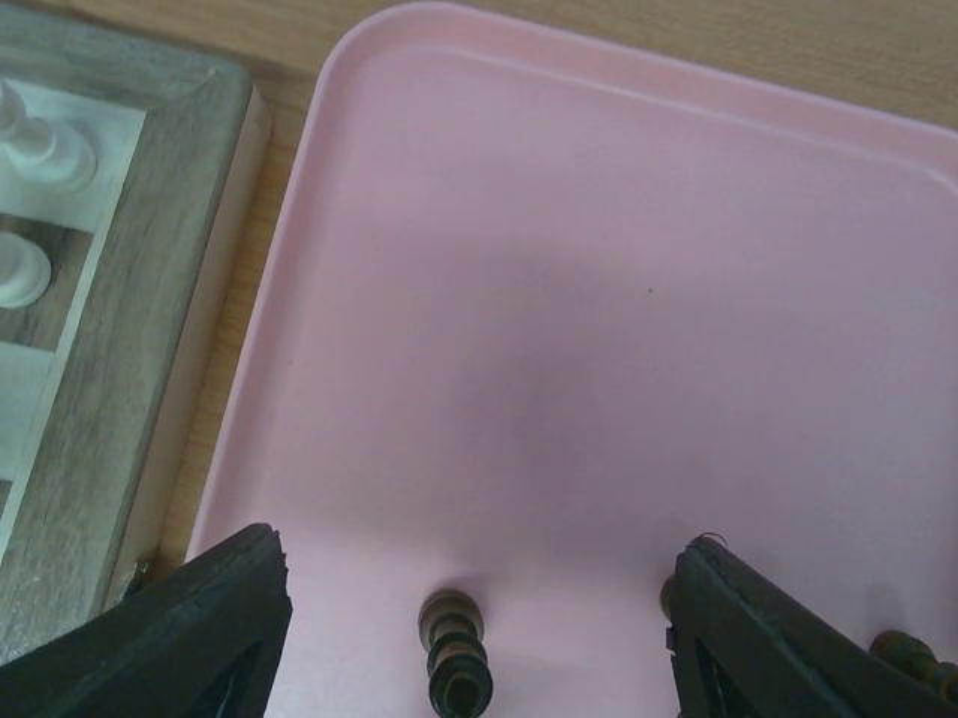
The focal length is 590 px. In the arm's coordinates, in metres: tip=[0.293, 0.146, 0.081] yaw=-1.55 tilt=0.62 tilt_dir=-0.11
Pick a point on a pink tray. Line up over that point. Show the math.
Pink tray: pixel (599, 225)
Spot straight below the gripper: (464, 520)
Offset right in the picture ≈ 0.040 m
Offset up in the picture ≈ 0.087 m
Picture right, in the arm's axes = (cos(yaw), sin(yaw)) = (cos(-1.55), sin(-1.55)) = (0.021, -1.000)
Picture up, in the arm's axes = (-sin(yaw), cos(yaw)) = (1.000, 0.021)
Move = offset right × picture right + offset up × picture up = 0.040 × (0.021, -1.000) + 0.087 × (1.000, 0.021) = (0.088, -0.038) m
Target = tip + move = (0.293, 0.146) + (0.088, -0.038) = (0.381, 0.108) m
Length of the move = √(0.088² + (-0.038)²) = 0.096 m
Lined up to begin with (within 0.02 m)? 0.096 ≥ 0.02, so no
